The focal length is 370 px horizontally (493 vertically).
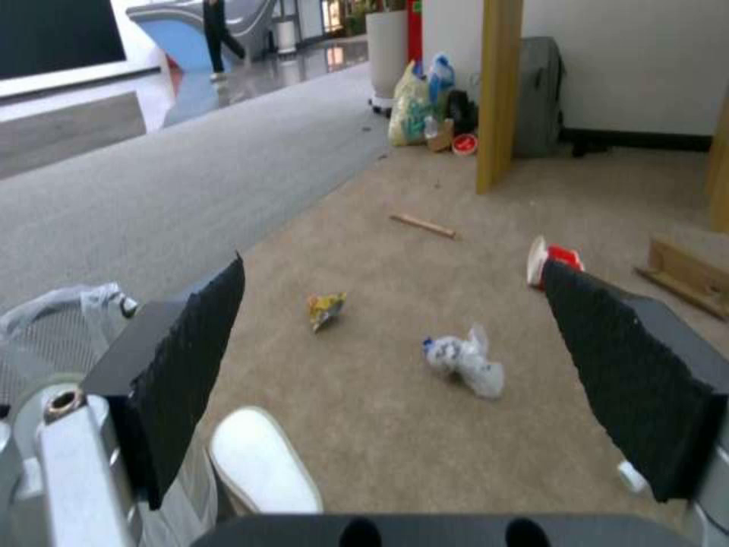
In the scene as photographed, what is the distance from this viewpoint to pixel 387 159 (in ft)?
5.775

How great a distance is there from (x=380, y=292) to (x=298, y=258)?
319 millimetres

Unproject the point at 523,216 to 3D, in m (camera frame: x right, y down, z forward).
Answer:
(0.519, -0.134, 1.187)

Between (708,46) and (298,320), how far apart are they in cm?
163.7

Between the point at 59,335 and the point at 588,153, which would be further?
the point at 588,153

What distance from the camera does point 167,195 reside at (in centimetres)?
174.3

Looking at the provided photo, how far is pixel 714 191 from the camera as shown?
1061 millimetres

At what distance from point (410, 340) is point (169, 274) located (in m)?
0.812

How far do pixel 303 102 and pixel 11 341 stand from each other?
3.087 meters

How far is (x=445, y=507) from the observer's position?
1.773ft

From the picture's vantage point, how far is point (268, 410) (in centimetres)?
71.1

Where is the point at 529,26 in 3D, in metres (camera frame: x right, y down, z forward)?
(0.741, -0.822, 1.625)

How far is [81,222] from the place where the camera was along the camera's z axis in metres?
1.596

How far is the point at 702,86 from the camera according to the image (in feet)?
4.467

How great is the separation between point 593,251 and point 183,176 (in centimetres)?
188.7

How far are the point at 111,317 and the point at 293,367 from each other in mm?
515

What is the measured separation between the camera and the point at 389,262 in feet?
3.495

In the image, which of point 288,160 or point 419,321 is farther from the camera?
point 288,160

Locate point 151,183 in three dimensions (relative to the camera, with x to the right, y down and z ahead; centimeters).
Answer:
(-111.7, -34.4, 190.8)

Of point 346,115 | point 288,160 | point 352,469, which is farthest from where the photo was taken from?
point 346,115

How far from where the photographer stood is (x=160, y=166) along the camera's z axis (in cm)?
214.1

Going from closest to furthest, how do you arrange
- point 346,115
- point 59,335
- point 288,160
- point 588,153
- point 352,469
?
point 59,335 → point 352,469 → point 588,153 → point 288,160 → point 346,115

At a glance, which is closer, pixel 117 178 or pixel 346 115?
pixel 117 178
